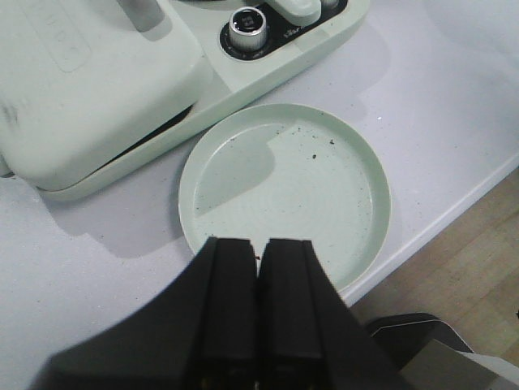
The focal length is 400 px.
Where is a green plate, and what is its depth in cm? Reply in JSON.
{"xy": [280, 171], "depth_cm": 37.0}
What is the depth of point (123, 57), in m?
0.29
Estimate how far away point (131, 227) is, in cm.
35.4
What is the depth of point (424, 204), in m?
0.36
